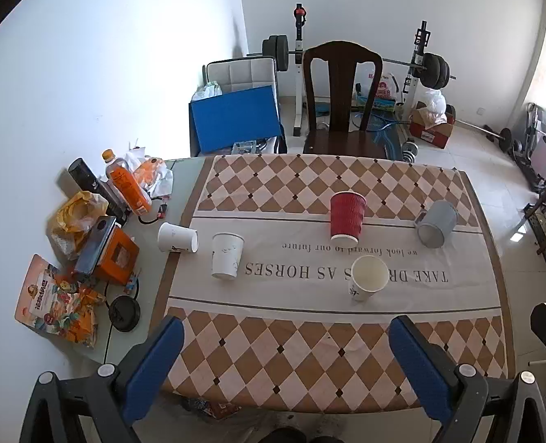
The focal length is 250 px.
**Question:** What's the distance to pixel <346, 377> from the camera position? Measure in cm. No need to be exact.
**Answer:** 40 centimeters

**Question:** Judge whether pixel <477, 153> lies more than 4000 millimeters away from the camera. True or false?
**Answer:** False

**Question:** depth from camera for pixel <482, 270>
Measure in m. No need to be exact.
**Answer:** 0.48 meters

